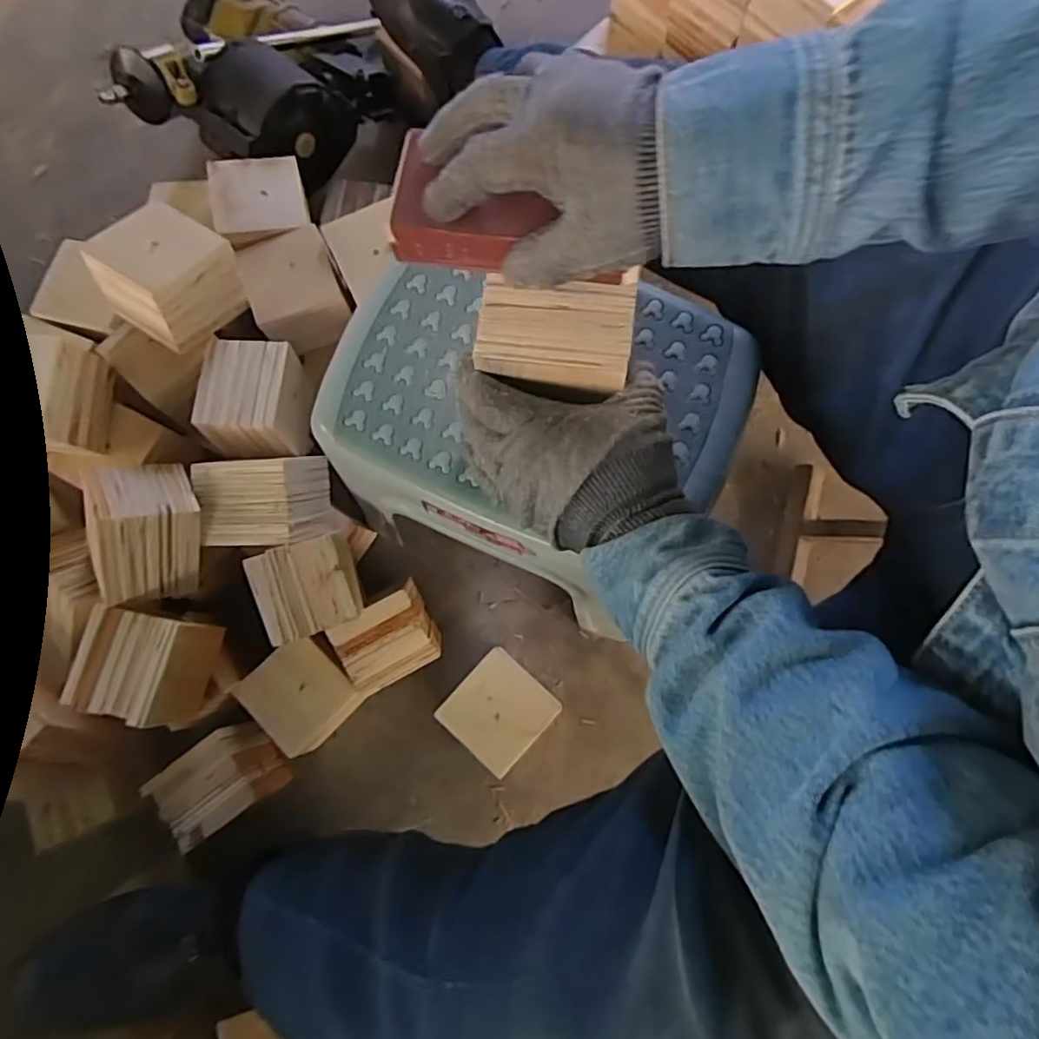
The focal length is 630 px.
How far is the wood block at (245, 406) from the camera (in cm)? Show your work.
Opposite edges: (194, 397), (314, 397)
Physical size ~ 12.3 cm
Size in the image = 314 - 194 = 120 px
Depth = focal length * physical size / size in the image = 630 * 12.3 / 120 = 64.6 cm
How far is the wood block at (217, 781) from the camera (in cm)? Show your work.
Opposite edges: (162, 821), (275, 744)
Physical size ~ 15.1 cm
Size in the image = sqrt((275 - 162)**2 + (821 - 744)**2) = 137 px
Depth = focal length * physical size / size in the image = 630 * 15.1 / 137 = 69.4 cm
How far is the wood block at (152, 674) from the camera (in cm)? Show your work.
Opposite edges: (78, 649), (209, 686)
Physical size ~ 13.3 cm
Size in the image = sqrt((209 - 78)**2 + (686 - 649)**2) = 136 px
Depth = focal length * physical size / size in the image = 630 * 13.3 / 136 = 61.6 cm
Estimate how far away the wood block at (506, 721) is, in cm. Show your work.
Opposite edges: (533, 676), (466, 749)
Physical size ~ 10.7 cm
Size in the image = sqrt((533 - 466)**2 + (749 - 676)**2) = 99 px
Depth = focal length * physical size / size in the image = 630 * 10.7 / 99 = 68.1 cm
